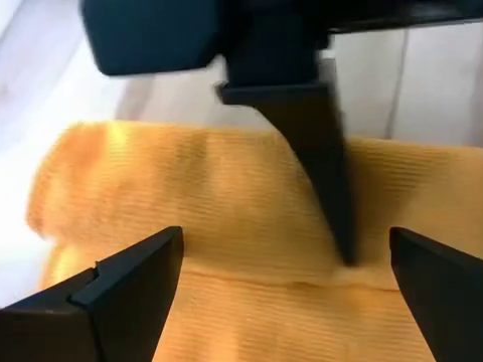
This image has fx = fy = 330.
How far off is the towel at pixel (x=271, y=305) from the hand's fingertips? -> 2.9cm
